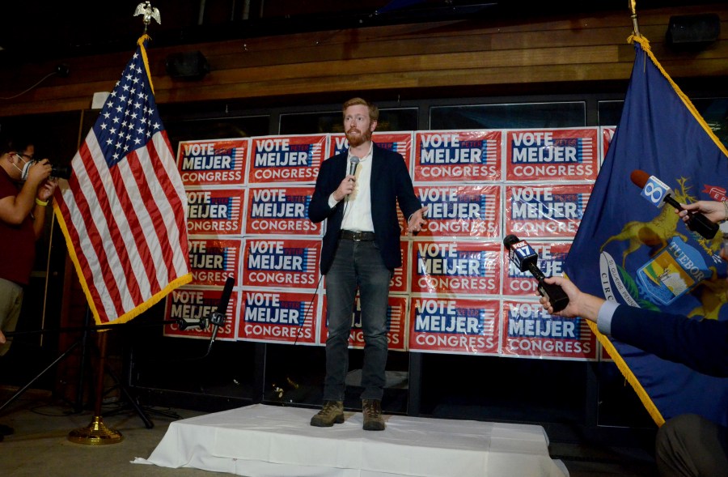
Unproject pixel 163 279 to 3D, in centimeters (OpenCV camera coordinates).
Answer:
(-136, 28, 381)

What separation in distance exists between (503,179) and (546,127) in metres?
0.52

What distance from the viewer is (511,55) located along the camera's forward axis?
402cm

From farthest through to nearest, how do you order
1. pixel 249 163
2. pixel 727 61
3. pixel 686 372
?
pixel 249 163, pixel 727 61, pixel 686 372

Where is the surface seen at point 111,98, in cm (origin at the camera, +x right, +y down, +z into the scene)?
(-184, -102, 409)

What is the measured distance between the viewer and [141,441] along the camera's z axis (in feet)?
11.4

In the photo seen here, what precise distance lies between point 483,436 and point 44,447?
2.51 metres

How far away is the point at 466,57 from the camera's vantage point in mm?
4090

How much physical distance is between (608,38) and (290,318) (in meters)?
2.99

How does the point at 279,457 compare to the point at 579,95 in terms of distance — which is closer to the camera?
the point at 279,457

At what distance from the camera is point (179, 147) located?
4.69m

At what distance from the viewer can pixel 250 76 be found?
14.9ft

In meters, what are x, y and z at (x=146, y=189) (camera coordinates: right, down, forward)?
(-1.52, -0.34, 3.94)

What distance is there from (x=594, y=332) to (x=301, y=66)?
2888 mm

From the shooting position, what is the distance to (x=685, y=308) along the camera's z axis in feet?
9.63

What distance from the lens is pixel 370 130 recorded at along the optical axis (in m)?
3.49

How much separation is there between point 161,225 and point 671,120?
3267 mm

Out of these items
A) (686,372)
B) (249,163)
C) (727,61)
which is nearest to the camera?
(686,372)

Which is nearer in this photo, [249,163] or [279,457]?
[279,457]

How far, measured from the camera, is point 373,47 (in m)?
4.30

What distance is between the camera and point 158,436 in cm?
364

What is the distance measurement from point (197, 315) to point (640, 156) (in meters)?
3.30

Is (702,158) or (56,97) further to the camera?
(56,97)
